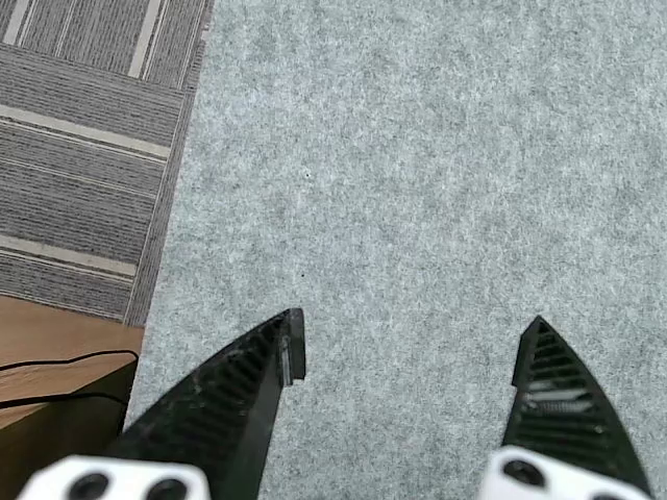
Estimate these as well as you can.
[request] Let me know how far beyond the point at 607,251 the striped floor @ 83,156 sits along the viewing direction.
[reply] 27.2 inches.
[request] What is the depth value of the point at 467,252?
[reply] 9.5 inches.
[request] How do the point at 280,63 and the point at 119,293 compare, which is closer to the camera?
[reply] The point at 280,63.
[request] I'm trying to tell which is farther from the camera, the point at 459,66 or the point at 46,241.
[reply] The point at 46,241.
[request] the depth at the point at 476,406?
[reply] 9.2 inches.
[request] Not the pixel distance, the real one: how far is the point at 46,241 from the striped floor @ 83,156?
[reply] 7.1 inches.
